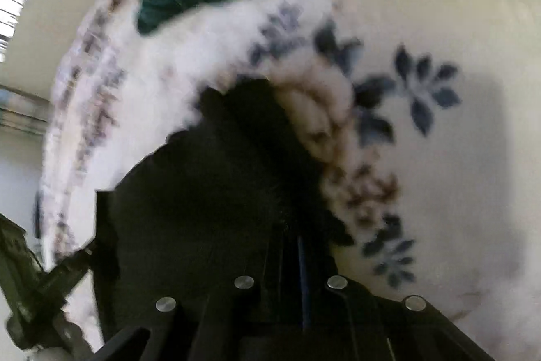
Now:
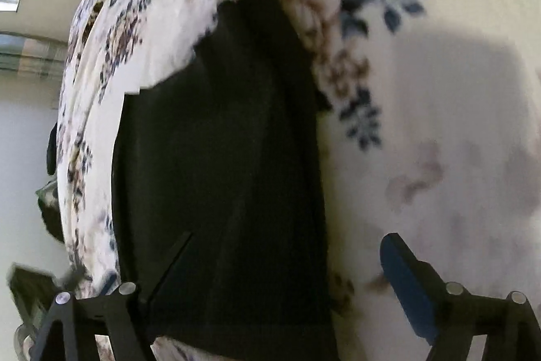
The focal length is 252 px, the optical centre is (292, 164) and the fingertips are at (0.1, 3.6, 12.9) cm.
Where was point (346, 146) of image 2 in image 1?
[373, 286]
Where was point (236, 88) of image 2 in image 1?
[229, 212]
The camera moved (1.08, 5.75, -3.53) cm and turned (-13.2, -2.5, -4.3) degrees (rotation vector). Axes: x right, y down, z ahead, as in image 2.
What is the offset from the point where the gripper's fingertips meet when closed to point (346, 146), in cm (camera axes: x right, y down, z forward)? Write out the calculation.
Match in image 1: (373, 286)
Lens distortion: too large to triangulate
Estimated depth ~ 18.0 cm
Right of the camera = (x - centre x) * depth / focal length = (346 - 292) * 18.0 / 252 = 3.9 cm
Down from the camera = (y - centre y) * depth / focal length = (146 - 164) * 18.0 / 252 = -1.3 cm
From the fingertips = (right, down, depth) - fingertips = (3.9, -1.3, 18.0) - (0.1, 3.6, 12.9) = (3.8, -4.9, 5.1) cm
Between the fingers? no
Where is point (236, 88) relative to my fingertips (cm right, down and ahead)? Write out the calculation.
Match in image 1: (229, 212)
Lens distortion: too large to triangulate
Estimated depth ~ 21.2 cm
Right of the camera ~ -5.0 cm
Down from the camera ~ -6.7 cm
From the fingertips = (right, down, depth) - fingertips = (-5.0, -6.7, 21.2) - (0.1, 3.6, 12.9) = (-5.1, -10.3, 8.3) cm
Between the fingers? no
